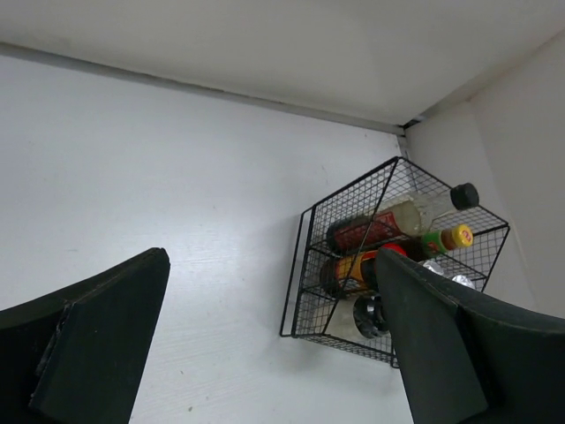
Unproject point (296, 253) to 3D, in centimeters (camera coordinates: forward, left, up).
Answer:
(60.2, -1.9, -6.4)

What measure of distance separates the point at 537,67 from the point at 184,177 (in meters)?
0.73

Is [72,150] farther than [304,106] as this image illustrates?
No

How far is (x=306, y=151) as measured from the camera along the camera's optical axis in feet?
2.27

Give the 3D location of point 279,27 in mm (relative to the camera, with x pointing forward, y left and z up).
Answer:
(523, 8, 288)

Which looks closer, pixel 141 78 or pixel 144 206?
pixel 144 206

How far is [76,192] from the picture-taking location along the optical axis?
17.85 inches

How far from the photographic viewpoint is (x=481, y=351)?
0.230ft

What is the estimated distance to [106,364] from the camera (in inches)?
3.89

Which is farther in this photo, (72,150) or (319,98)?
(319,98)

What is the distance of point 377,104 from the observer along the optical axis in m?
0.79

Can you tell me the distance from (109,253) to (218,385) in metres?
0.23

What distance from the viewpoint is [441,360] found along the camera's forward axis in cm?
8.8

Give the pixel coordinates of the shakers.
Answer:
[439, 267]

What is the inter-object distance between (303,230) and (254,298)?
0.511 ft

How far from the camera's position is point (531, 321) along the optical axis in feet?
0.23

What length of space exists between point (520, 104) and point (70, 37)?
33.12 inches

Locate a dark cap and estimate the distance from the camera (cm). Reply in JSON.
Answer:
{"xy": [371, 314], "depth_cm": 45.1}

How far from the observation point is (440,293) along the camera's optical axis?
0.09 m
